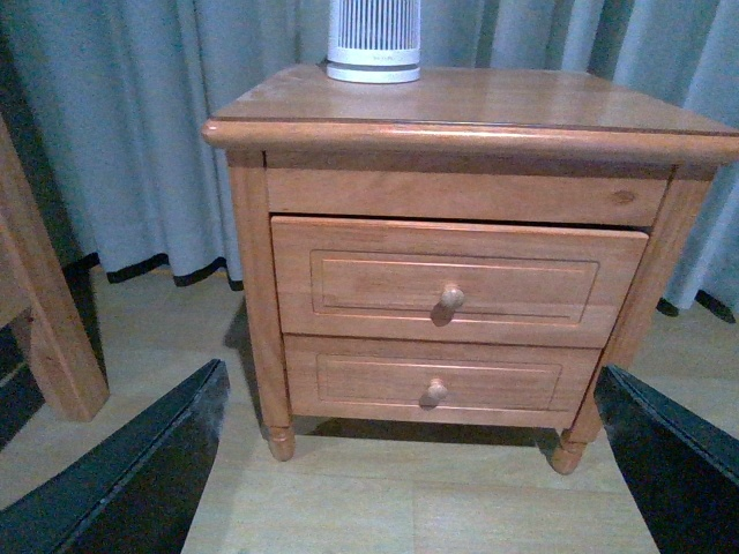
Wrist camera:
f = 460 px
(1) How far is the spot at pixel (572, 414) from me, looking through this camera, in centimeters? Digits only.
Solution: 56.2
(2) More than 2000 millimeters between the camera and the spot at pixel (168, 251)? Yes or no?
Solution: No.
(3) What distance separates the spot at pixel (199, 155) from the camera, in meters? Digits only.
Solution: 0.894
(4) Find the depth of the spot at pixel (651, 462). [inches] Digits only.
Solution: 3.3
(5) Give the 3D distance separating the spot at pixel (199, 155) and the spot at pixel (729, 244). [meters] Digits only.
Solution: 1.085
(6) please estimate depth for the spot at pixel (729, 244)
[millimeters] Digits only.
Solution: 937
